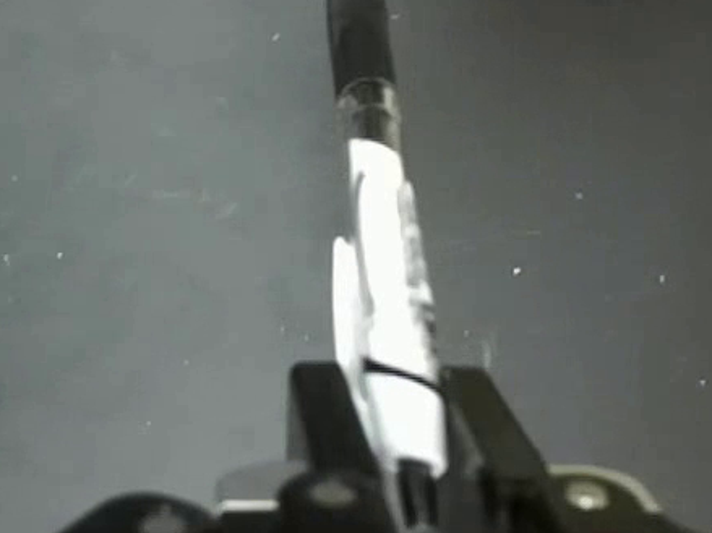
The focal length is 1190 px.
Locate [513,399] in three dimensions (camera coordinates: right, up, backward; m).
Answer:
(0.052, -0.045, -0.413)

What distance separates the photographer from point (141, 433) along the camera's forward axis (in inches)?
16.36

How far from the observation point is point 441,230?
39.8 centimetres

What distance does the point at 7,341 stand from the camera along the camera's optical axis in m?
0.41

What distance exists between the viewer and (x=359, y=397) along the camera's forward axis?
6.78 inches

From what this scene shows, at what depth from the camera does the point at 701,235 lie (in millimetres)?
399

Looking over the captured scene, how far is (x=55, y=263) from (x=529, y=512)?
29.6cm

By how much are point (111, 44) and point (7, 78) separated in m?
0.04

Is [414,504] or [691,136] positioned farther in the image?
[691,136]

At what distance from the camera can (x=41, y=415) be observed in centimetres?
41.3

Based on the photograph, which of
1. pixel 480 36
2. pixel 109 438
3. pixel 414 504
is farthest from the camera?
pixel 109 438

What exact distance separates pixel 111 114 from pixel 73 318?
0.238ft

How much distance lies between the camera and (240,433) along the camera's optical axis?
416mm

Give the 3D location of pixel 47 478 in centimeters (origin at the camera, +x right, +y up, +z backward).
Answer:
(-11.2, -7.7, -42.0)

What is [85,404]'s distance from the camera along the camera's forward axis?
1.353ft

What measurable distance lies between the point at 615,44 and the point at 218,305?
0.15m

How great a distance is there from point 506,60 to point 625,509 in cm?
27.0

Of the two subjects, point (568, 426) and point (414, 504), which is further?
point (568, 426)

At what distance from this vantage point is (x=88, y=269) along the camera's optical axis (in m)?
0.40

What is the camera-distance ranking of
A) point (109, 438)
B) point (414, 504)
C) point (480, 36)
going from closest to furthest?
point (414, 504) → point (480, 36) → point (109, 438)

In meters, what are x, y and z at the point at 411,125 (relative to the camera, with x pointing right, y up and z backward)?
(0.016, 0.045, -0.389)

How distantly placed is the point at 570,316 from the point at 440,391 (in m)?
0.25
